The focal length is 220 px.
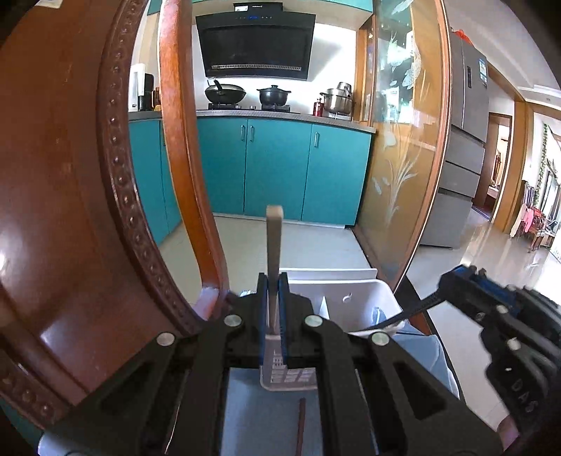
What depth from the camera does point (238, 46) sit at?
126.8 cm

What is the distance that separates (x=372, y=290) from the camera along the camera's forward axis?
0.227 meters

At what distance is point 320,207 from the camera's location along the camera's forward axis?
1.546 m

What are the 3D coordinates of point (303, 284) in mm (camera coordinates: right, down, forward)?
(36, 65, 229)

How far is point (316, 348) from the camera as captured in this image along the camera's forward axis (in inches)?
2.63

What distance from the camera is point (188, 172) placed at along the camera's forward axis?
22.0 centimetres

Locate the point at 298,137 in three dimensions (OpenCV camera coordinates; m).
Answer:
(0.181, -0.579, 1.325)

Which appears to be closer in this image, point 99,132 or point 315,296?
point 99,132

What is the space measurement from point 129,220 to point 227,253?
1135mm

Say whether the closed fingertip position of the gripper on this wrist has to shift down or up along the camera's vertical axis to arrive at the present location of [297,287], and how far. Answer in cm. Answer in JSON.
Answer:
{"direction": "down", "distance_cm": 3.3}

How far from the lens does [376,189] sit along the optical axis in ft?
4.159

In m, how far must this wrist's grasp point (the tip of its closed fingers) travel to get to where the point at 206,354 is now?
0.075

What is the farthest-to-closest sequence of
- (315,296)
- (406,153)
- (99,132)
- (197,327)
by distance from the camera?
(406,153) → (315,296) → (197,327) → (99,132)

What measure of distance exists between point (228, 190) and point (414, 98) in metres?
1.328

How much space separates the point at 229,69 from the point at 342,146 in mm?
1153

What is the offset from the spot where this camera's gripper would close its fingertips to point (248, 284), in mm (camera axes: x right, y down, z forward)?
(-114, 256, 914)

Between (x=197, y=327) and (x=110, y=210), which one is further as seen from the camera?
(x=197, y=327)

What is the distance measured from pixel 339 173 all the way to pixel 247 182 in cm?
64.8

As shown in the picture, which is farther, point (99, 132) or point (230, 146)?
point (230, 146)

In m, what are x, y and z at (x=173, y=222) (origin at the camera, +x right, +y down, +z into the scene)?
(-0.642, -0.019, 1.316)

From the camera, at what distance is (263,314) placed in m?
0.084

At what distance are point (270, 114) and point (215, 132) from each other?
388 millimetres

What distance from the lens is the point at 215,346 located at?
64 millimetres

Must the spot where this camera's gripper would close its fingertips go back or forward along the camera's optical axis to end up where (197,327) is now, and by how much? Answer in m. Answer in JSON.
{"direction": "forward", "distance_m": 0.079}

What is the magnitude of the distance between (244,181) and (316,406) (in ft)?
4.613

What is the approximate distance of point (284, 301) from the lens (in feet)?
0.304

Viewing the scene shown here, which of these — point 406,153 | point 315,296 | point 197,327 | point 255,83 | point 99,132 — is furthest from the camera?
point 255,83
